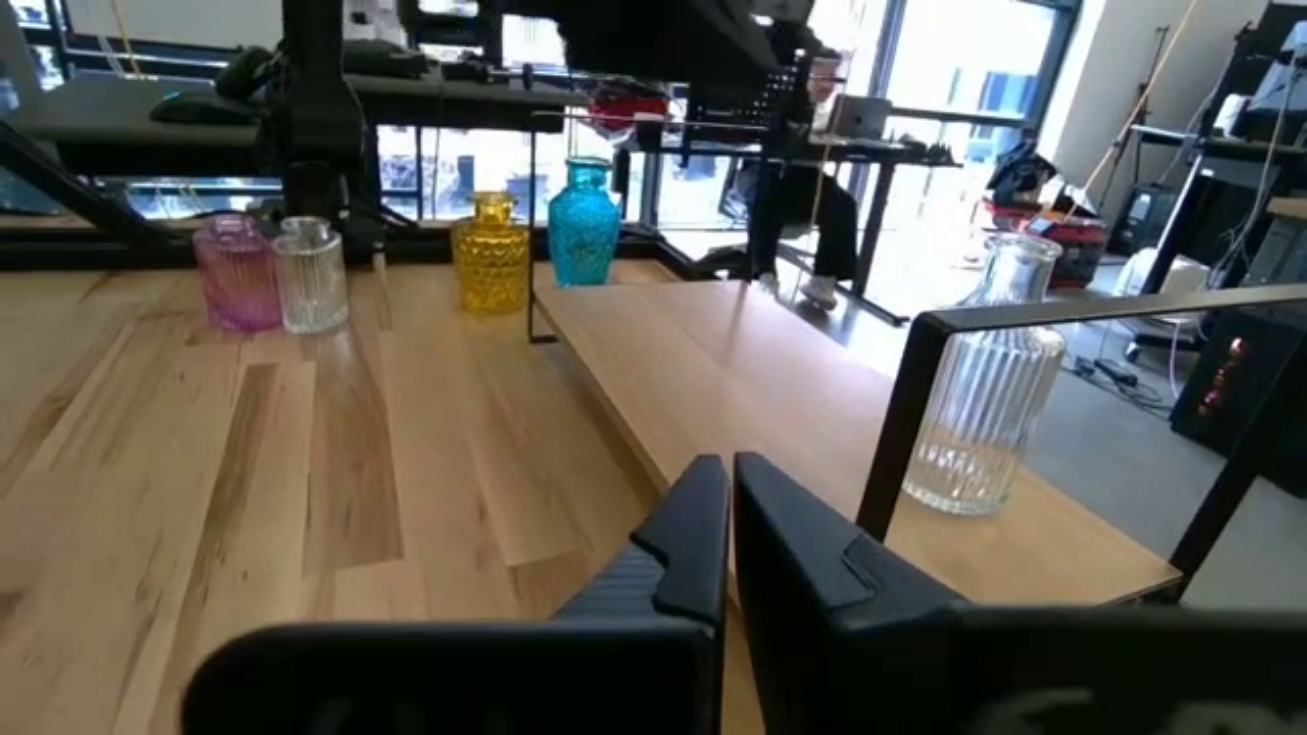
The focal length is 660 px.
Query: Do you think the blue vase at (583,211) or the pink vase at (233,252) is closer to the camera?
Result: pink vase
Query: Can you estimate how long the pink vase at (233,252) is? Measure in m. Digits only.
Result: 0.090
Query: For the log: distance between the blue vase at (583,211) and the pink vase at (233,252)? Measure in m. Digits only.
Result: 0.288
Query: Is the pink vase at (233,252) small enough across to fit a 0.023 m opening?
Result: no
